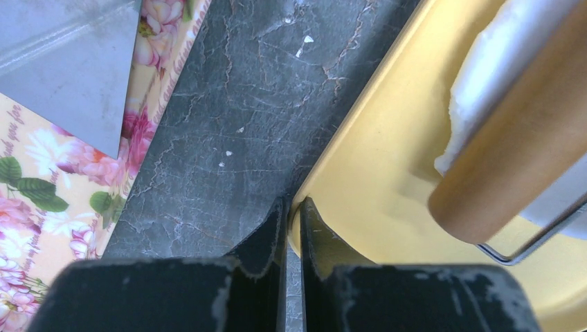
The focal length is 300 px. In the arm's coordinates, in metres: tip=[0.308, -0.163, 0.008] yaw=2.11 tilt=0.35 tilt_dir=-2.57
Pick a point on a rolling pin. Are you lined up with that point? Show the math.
Rolling pin: at (529, 143)
Going straight down, the gripper lands at: (294, 202)
Gap right in the image ≈ 0.075 m
Gap up in the image ≈ 0.051 m
Image right, in the arm's axes = (cos(yaw), sin(yaw)) = (cos(2.11), sin(2.11)) = (-0.513, 0.858)
Image up, in the arm's axes = (-sin(yaw), cos(yaw)) = (-0.858, -0.513)
Move = gap right × image right + gap up × image up = 0.075 × (-0.513, 0.858) + 0.051 × (-0.858, -0.513) = (-0.082, 0.038) m
New position = tip + move = (0.308, -0.163) + (-0.082, 0.038) = (0.226, -0.125) m
Length of the move = √((-0.082)² + 0.038²) = 0.090 m
Lined up (within 0.02 m)? 0.090 ≥ 0.02, so no
